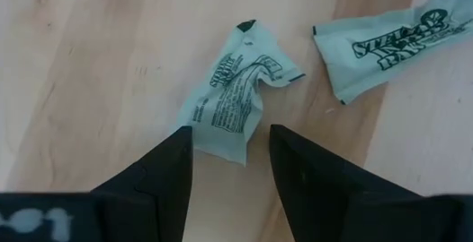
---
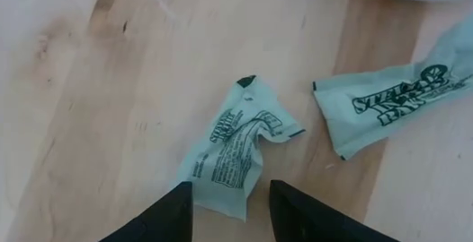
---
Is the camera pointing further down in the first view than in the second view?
Yes
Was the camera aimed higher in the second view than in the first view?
Yes
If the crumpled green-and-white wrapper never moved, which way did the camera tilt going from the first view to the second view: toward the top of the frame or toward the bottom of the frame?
Toward the top of the frame
